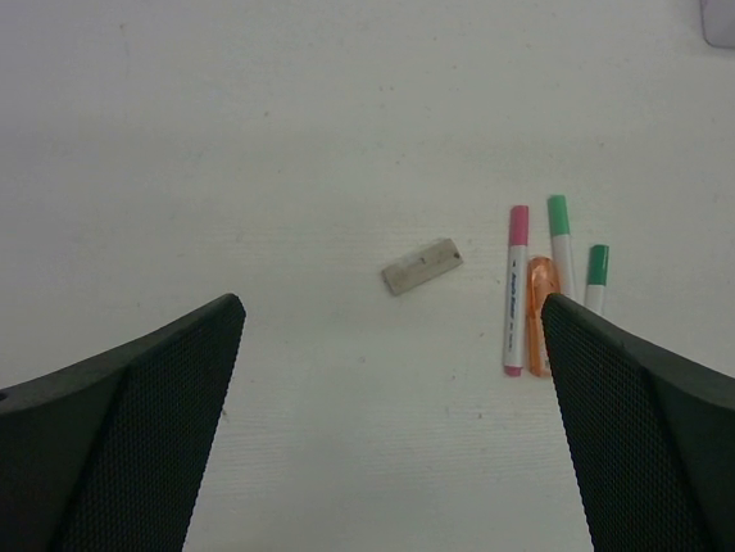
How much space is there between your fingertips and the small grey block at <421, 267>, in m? About 0.203 m.
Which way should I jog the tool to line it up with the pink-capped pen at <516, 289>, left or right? Right!
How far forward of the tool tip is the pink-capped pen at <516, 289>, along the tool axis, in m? Around 0.135 m forward.
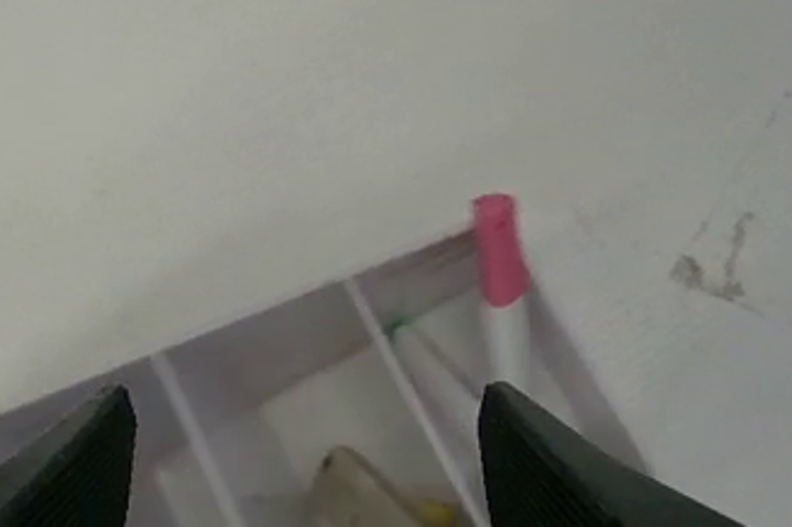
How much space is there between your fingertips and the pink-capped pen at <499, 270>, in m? About 0.127 m.
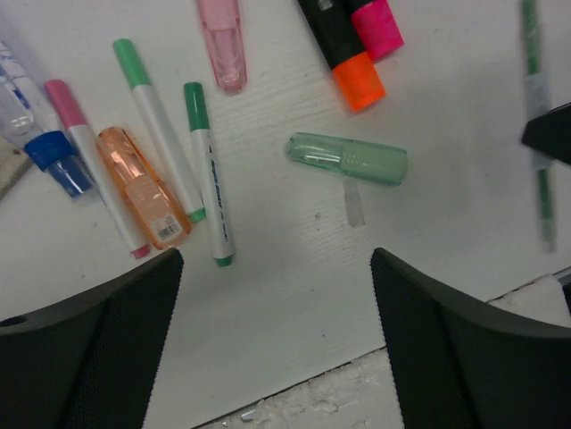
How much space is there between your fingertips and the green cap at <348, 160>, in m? About 0.120 m.
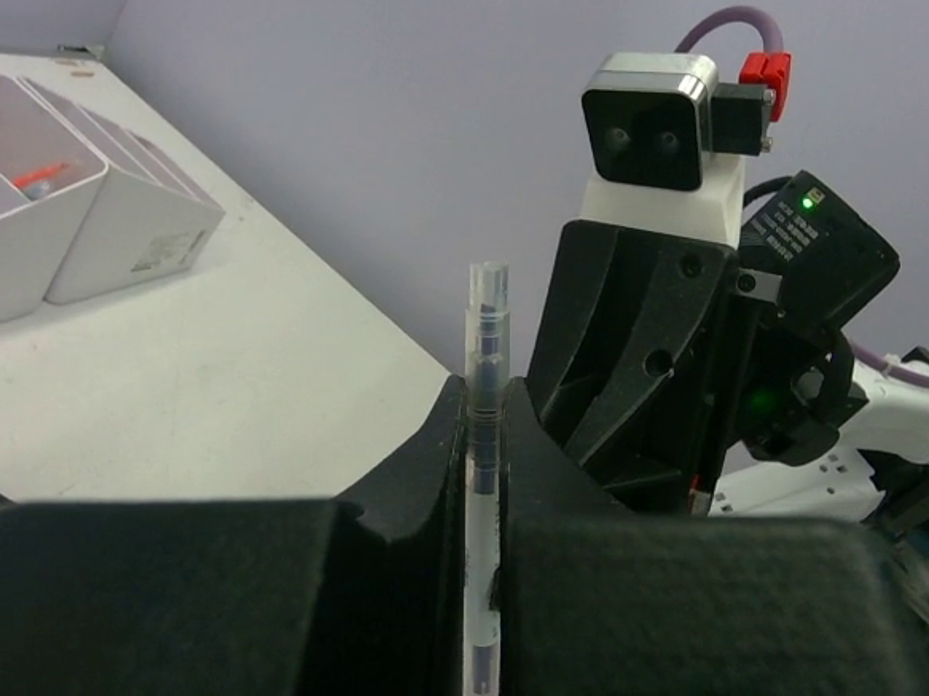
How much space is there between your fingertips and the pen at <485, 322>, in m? About 0.029 m.
